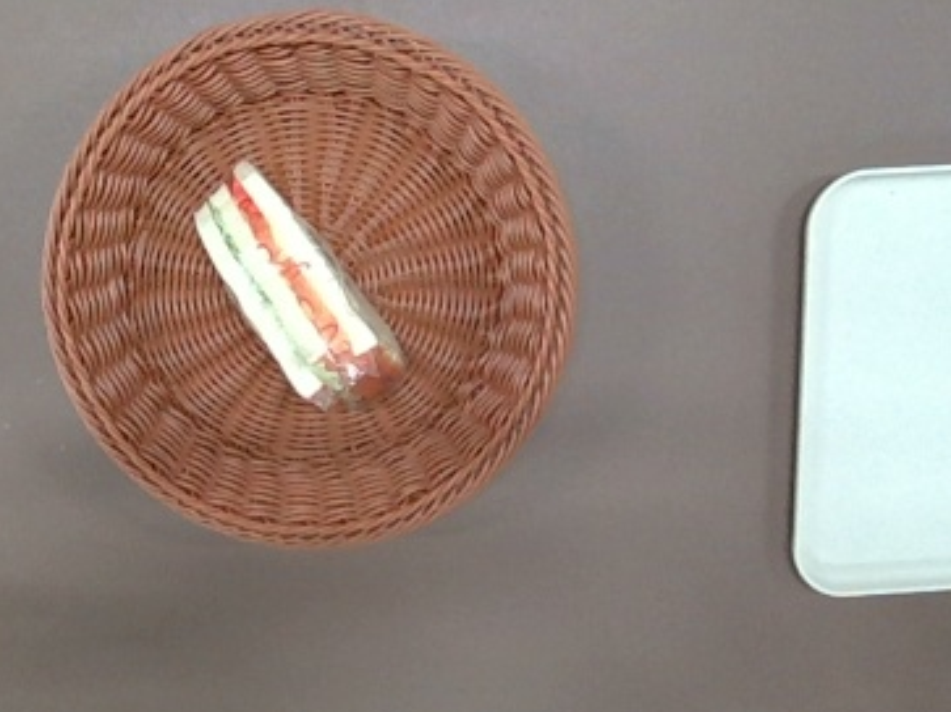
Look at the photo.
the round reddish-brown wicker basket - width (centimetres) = 29.4
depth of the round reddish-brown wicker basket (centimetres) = 59.2
